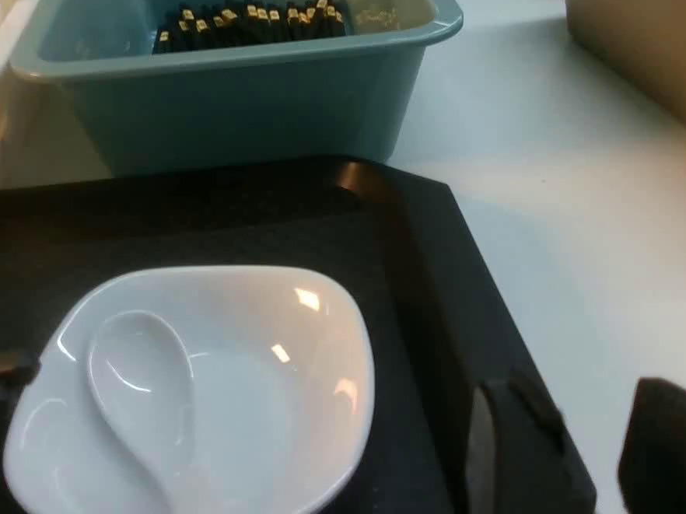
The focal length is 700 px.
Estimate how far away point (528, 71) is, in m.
0.511
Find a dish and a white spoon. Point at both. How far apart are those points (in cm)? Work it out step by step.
Dish: pixel (264, 322), depth ≈ 28.8 cm
White spoon: pixel (140, 375), depth ≈ 27.5 cm
Gap in the image plane ≈ 5.1 cm
Depth gap = 28.8 − 27.5 = 1.3 cm
Straight-line distance = √(gap in the image plane² + depth gap²) = √(5.1² + 1.3²) = 5.3 cm
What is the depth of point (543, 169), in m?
0.412
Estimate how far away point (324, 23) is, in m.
0.561
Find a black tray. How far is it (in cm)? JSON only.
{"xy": [344, 217], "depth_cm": 37.0}
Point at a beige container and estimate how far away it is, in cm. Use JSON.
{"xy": [673, 15], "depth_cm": 40.1}
